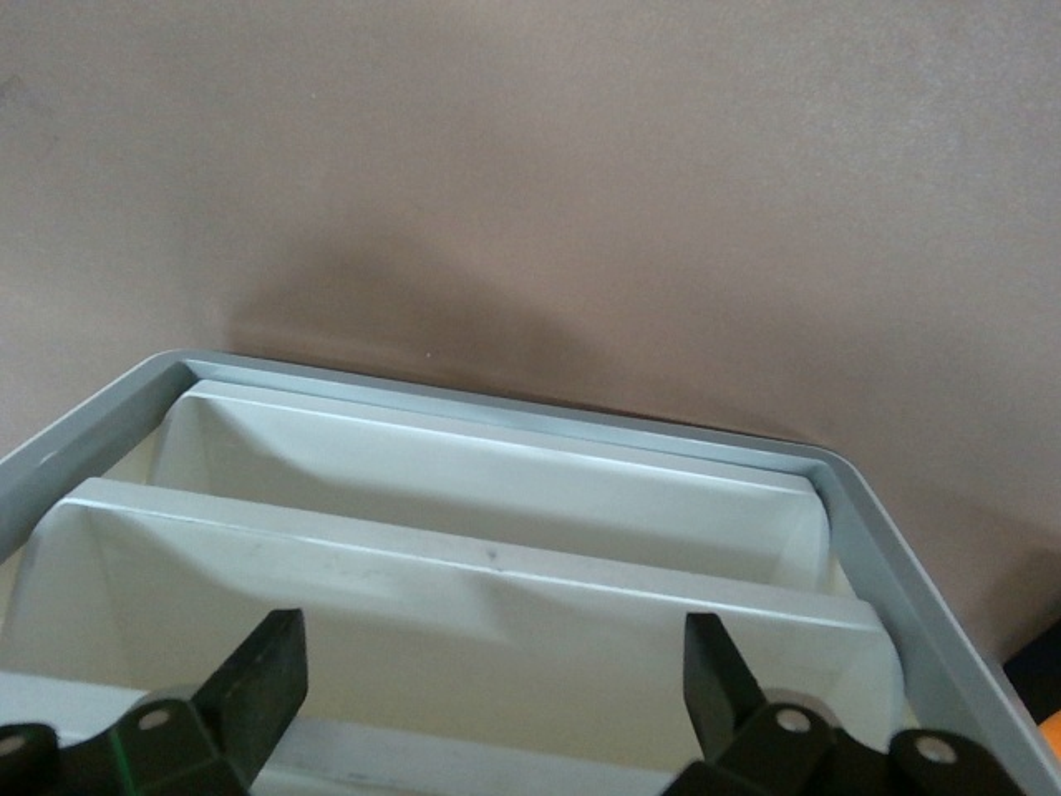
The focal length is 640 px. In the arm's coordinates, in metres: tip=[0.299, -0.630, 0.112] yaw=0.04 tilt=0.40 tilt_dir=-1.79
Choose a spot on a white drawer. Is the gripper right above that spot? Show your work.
White drawer: at (481, 572)
Where the gripper would land: (495, 648)
Gap right in the image ≈ -0.008 m
Gap up in the image ≈ 0.000 m
Image right, in the arm's axes = (cos(yaw), sin(yaw)) = (cos(0.04), sin(0.04)) = (0.999, 0.040)
Image up, in the arm's axes = (-sin(yaw), cos(yaw)) = (-0.040, 0.999)
Move = gap right * image right + gap up * image up = -0.008 * (0.999, 0.040) + 0.000 * (-0.040, 0.999) = (-0.008, 0.000) m
Goal = tip + move = (0.299, -0.630) + (-0.008, 0.000) = (0.291, -0.630) m
Length of the move = sqrt((-0.008)^2 + 0.000^2) = 0.008 m
Lined up (within 0.02 m)? 0.008 < 0.02, so yes
